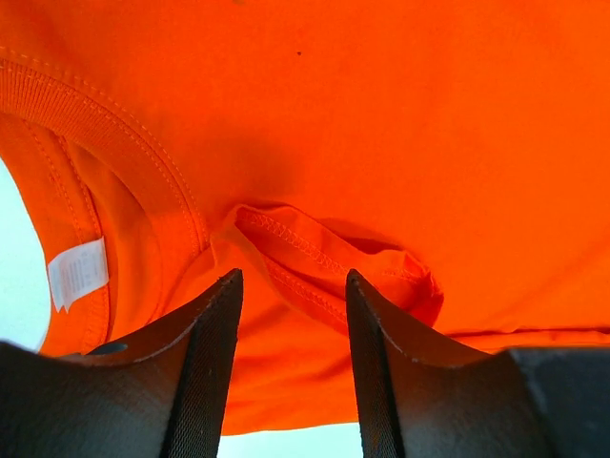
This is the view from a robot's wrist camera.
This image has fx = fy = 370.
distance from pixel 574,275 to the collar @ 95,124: 11 inches
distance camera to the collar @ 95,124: 6 inches
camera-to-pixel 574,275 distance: 9 inches
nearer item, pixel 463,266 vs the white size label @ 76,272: the white size label @ 76,272
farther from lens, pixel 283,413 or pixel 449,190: pixel 283,413
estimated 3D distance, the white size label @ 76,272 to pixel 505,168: 9 inches
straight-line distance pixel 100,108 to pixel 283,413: 8 inches
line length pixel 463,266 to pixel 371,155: 4 inches
